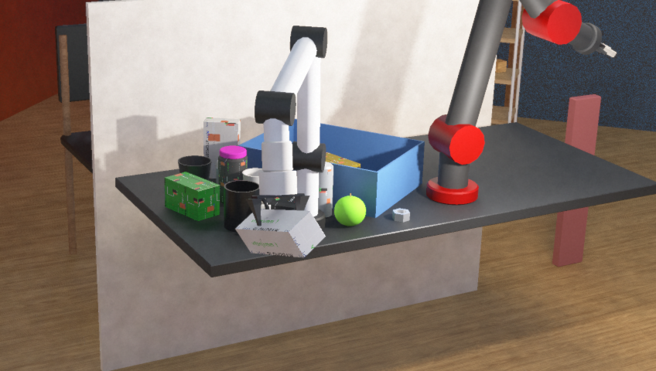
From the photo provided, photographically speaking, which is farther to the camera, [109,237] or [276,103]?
[109,237]

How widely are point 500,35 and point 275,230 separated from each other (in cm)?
88.9

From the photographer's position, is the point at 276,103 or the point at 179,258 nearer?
the point at 276,103

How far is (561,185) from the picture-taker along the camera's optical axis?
3114 millimetres

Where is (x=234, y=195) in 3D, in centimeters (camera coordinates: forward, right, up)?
(268.9, -22.1, -2.3)

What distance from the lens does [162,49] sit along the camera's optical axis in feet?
10.390

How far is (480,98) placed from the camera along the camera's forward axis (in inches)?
113.85

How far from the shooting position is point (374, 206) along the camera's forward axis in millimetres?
2829

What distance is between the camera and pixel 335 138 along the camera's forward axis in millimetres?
3168

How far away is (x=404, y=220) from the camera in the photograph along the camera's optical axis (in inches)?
110.83

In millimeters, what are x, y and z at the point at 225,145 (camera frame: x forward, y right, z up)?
(3039, -273, 106)

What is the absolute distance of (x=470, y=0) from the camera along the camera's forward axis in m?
3.624

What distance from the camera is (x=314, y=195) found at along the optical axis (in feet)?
8.920

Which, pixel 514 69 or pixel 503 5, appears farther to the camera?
pixel 514 69

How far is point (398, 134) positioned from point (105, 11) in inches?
41.55

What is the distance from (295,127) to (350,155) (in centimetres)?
18.2

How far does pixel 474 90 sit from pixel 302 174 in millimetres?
511
